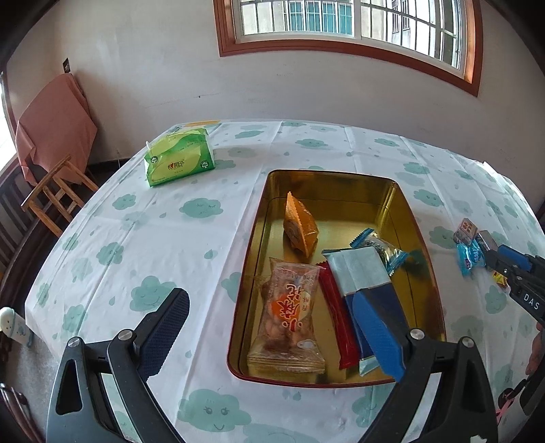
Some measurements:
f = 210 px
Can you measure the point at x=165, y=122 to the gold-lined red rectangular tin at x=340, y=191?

approximately 1.511 metres

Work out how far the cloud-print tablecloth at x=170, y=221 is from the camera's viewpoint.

approximately 0.285 metres

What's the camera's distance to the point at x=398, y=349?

approximately 0.059 metres

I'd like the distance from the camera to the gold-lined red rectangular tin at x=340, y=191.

approximately 0.274 metres

